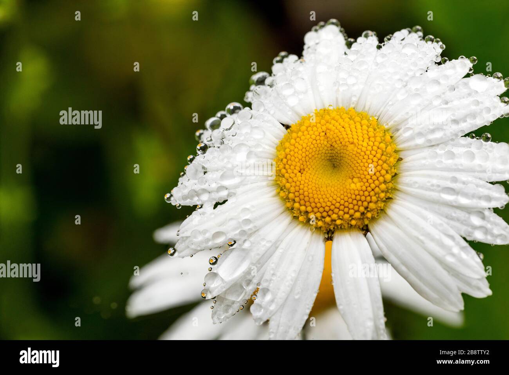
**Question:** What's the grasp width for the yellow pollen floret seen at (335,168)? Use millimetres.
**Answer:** Approximately 16mm

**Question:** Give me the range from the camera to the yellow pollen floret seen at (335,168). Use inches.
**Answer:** Approximately 3.5in

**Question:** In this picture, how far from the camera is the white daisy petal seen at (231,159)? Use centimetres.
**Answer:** Approximately 9.0cm

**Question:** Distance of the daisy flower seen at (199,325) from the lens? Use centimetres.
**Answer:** Approximately 10.5cm

